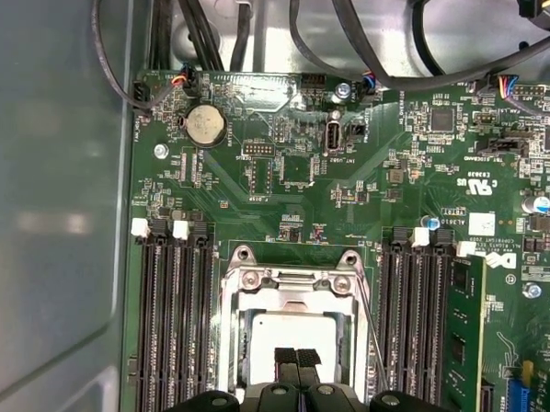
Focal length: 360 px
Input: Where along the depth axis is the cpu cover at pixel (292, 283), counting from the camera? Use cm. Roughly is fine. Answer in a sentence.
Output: The cpu cover at pixel (292, 283) appears at a camera distance of 18 centimetres.
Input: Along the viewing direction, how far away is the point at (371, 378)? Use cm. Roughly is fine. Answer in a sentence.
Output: By my estimate, the point at (371, 378) is 19 centimetres from the camera.
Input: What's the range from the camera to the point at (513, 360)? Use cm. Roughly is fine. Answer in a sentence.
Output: By my estimate, the point at (513, 360) is 19 centimetres from the camera.
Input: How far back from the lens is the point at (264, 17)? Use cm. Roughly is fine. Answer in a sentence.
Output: Relative to the camera, the point at (264, 17) sits at a depth of 21 centimetres.
